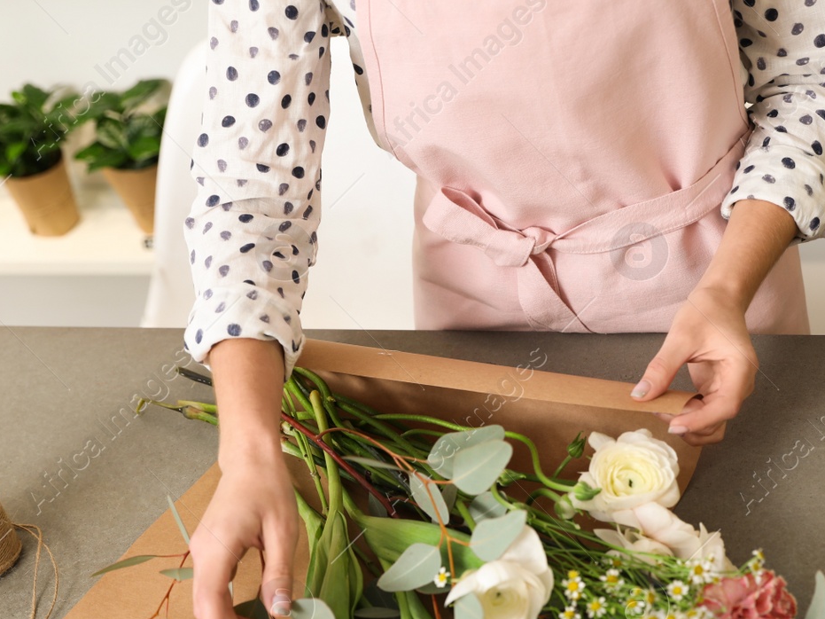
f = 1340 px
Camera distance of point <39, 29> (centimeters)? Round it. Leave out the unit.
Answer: 168
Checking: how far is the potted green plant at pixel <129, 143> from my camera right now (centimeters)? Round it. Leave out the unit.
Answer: 162
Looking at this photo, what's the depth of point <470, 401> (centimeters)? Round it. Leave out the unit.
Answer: 72
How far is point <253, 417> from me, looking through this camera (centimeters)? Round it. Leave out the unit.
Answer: 69
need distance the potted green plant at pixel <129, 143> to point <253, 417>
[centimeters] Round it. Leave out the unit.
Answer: 103
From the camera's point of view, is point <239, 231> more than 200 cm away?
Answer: Nope.
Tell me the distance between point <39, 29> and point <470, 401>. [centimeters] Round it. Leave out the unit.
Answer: 120
